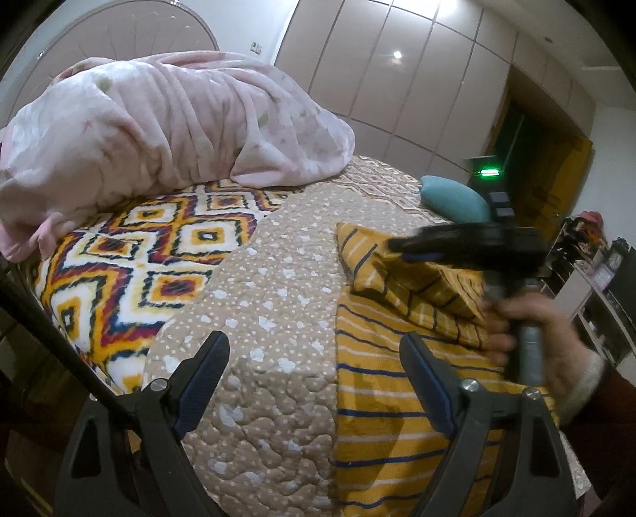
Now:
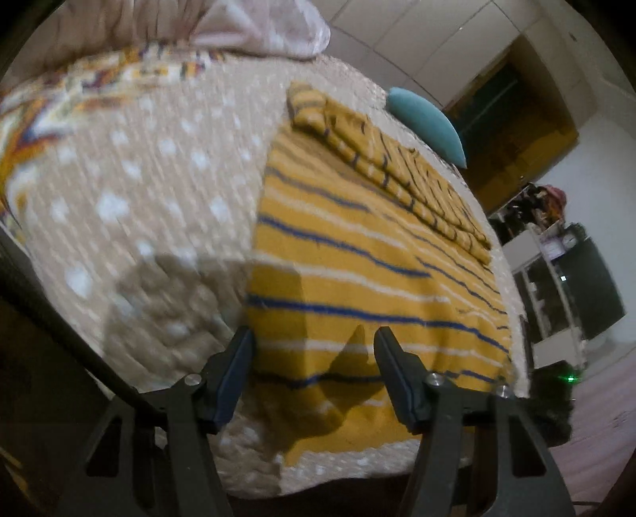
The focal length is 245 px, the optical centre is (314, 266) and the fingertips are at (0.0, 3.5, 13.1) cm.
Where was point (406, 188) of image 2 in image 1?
[453, 317]
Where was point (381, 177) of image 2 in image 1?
[430, 321]
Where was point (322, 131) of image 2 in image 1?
[379, 291]
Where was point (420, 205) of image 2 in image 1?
[466, 331]
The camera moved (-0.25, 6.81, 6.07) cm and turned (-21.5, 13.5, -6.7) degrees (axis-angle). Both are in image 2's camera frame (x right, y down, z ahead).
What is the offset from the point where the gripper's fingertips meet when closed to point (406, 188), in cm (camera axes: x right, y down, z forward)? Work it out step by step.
In image 1: (453, 317)
Lens distortion: too large to triangulate
Estimated depth ≈ 28.7 cm
Right of the camera ≈ 11.7 cm
Down from the camera ≈ -10.0 cm
From the fingertips = (right, down, depth) - fingertips = (11.7, -10.0, 28.7) - (0.0, 3.5, 13.1) = (11.7, -13.5, 15.6) cm
Between the fingers? no
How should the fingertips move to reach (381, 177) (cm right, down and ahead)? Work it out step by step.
In image 1: (430, 321)
Lens distortion: too large to triangulate
Estimated depth ≈ 26.2 cm
Right of the camera ≈ 7.7 cm
Down from the camera ≈ -10.3 cm
From the fingertips = (right, down, depth) - fingertips = (7.7, -10.3, 26.2) - (0.0, 3.5, 13.1) = (7.7, -13.8, 13.1) cm
Between the fingers? no
